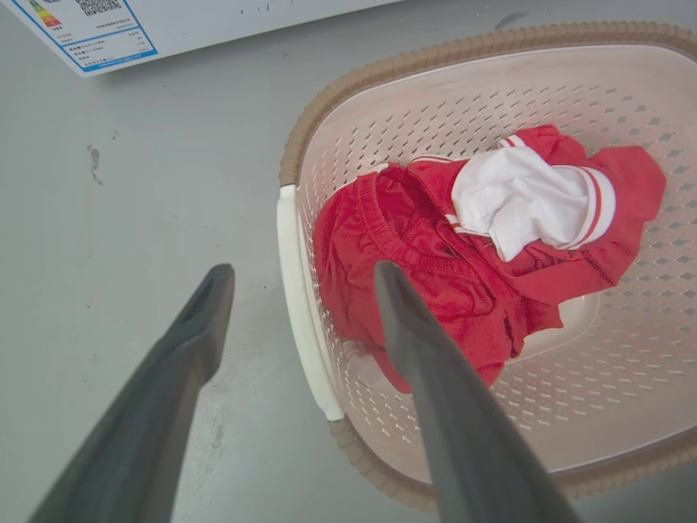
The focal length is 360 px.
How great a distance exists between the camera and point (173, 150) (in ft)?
1.133

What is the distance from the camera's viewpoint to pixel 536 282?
0.937 ft

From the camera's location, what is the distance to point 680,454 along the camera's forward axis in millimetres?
201

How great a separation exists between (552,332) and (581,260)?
8.5cm

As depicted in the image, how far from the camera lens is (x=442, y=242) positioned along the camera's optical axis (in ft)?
0.945

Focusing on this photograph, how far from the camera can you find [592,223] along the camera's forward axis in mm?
277

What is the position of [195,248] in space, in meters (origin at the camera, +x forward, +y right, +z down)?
(0.341, -0.152, -0.013)

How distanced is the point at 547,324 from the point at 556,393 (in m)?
0.056

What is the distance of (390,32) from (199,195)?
0.258 m

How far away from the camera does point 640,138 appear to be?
0.290m

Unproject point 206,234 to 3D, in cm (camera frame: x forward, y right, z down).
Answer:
(34.3, -14.1, -2.6)

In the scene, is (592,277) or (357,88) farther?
(592,277)

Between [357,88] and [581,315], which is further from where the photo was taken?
[581,315]

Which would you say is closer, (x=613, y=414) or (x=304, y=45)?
(x=613, y=414)

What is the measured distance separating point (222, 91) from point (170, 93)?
5.6 cm

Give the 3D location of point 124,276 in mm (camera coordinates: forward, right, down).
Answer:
(336, -224, 15)

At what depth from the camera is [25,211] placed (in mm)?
334

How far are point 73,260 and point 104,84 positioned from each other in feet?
0.620

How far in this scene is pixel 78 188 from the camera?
0.338 meters

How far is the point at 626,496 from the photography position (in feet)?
1.143

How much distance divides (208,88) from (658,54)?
36.3cm
